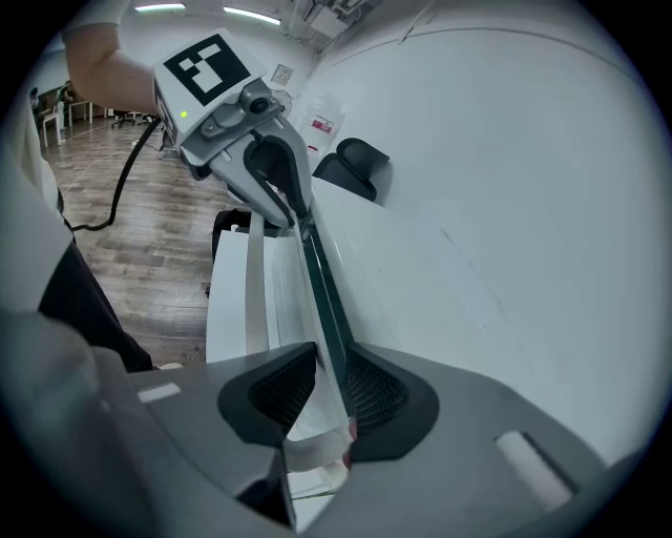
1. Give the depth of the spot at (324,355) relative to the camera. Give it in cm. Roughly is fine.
10 cm or so.
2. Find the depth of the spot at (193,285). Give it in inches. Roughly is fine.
It's about 35 in away.
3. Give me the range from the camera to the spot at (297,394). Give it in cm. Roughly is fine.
Maybe 8 cm.
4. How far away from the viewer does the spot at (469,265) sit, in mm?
I'd say 390 mm.
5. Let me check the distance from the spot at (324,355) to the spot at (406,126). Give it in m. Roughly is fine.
Around 0.94 m.
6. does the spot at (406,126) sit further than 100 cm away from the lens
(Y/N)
N
